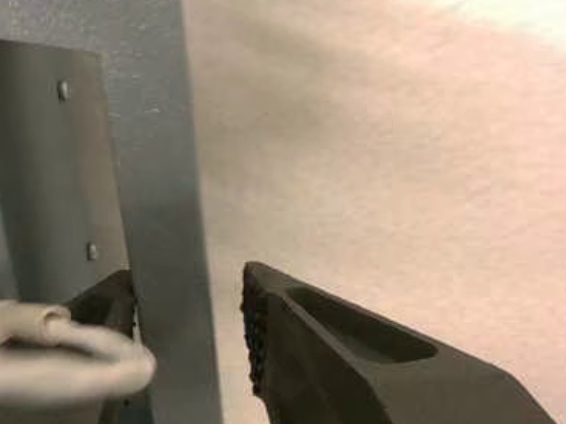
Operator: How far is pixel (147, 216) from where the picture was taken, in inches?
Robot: Roughly 4.9 in
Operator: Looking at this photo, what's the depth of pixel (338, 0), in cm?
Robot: Roughly 16.9 cm
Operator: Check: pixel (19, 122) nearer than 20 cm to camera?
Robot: Yes
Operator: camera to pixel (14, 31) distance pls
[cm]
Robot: Roughly 10.7 cm
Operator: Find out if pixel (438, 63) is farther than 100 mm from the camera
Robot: Yes
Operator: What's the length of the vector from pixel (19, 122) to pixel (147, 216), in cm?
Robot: Roughly 3.3 cm
